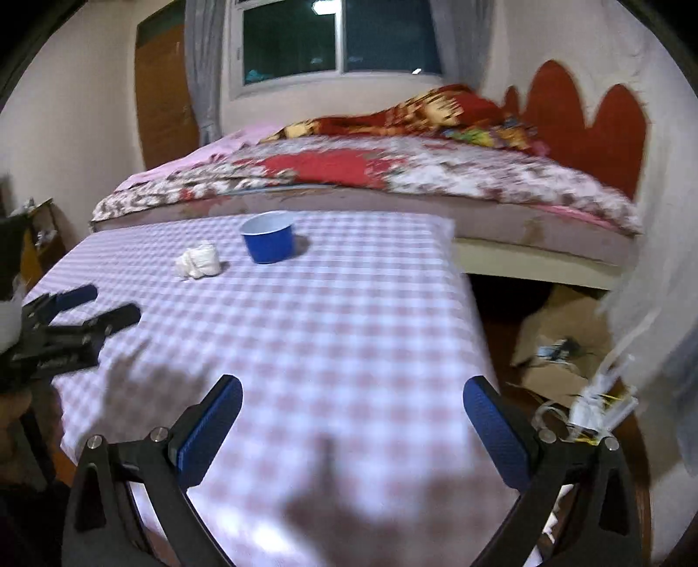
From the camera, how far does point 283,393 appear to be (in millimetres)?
204

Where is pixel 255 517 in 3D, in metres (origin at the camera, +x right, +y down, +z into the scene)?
(-0.062, 0.140, 0.123)

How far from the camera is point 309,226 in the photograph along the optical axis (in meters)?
0.45

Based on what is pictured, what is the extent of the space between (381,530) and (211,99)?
2.40m

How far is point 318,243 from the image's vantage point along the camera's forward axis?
0.40m

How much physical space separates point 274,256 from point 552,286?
85.6 cm

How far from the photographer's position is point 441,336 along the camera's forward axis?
240mm

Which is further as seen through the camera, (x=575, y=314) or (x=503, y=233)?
(x=575, y=314)

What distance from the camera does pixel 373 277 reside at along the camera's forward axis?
0.32 m

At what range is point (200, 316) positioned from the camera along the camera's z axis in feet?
0.93

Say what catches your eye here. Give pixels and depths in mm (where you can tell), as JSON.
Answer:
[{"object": "grey curtain", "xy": [672, 349]}, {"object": "cardboard box", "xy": [554, 340], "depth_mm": 709}, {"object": "cup", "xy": [267, 237], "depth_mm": 335}, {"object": "bed", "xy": [436, 175], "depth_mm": 503}, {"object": "tissue", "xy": [199, 261], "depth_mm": 329}]

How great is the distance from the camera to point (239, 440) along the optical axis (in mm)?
169

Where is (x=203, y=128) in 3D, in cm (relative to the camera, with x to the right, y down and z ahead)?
(-116.8, -135.9, 156.0)

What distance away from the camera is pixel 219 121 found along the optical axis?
1.61 meters

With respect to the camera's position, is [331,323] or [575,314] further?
[575,314]

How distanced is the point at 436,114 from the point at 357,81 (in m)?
0.85

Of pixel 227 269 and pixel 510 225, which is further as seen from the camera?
pixel 510 225

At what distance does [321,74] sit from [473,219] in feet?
5.86
